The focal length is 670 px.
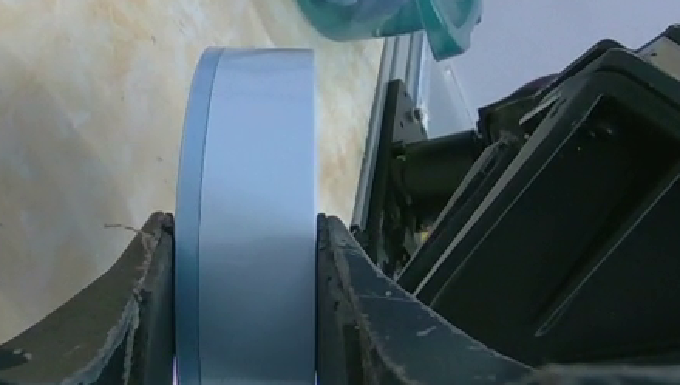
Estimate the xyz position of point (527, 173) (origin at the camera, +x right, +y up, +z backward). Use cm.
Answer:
(3.9, 0.4, -14.8)

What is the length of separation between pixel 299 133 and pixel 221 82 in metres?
0.021

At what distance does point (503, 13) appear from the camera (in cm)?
74.9

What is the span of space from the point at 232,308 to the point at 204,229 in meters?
0.016

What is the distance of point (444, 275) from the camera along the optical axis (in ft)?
0.497

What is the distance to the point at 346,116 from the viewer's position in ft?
1.498

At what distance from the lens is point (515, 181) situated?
0.488 feet

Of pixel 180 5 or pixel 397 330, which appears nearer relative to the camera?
pixel 397 330

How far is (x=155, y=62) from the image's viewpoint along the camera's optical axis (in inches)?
10.21

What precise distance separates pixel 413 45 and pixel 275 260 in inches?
22.41

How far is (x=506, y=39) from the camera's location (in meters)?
0.771

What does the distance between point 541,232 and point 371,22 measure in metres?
0.305

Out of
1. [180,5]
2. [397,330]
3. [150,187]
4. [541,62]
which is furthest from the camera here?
[541,62]

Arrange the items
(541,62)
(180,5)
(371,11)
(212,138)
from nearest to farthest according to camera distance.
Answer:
1. (212,138)
2. (180,5)
3. (371,11)
4. (541,62)

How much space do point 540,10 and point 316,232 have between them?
0.681 meters

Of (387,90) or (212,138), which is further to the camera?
(387,90)

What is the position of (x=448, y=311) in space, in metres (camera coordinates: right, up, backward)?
(0.023, -0.025, -0.151)

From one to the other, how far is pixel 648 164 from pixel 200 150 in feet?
0.305

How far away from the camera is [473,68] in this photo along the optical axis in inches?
31.58

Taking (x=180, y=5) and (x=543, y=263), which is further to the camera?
(x=180, y=5)

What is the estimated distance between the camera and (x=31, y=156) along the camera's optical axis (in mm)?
192

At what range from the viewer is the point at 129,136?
0.236m

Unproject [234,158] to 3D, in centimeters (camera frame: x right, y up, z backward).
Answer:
(-2.1, 0.7, -13.1)
